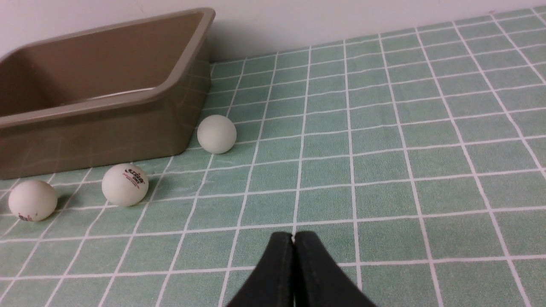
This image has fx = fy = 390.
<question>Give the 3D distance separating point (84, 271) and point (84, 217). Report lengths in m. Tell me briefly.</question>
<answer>approx 0.071 metres</answer>
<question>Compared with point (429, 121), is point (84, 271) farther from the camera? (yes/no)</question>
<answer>no</answer>
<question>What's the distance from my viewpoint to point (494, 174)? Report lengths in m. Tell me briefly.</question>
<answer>Somewhere near 0.299 metres.</answer>
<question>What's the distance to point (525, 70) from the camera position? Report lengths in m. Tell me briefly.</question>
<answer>0.396 metres or so.</answer>
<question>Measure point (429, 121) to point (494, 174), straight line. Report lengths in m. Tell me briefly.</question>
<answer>Around 0.086 metres.</answer>
